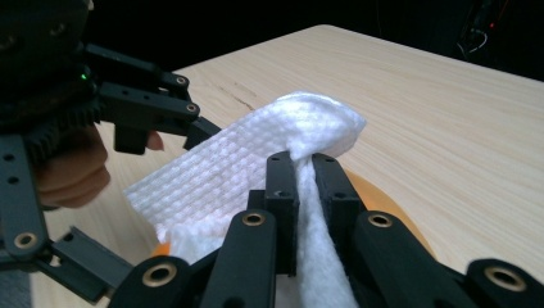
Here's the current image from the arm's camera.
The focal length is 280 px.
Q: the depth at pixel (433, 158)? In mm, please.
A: 283
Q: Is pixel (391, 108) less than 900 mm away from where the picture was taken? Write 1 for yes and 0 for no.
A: 1
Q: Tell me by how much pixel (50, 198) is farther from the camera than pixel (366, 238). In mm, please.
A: 90
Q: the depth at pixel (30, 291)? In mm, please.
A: 215
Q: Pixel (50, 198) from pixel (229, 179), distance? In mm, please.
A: 109
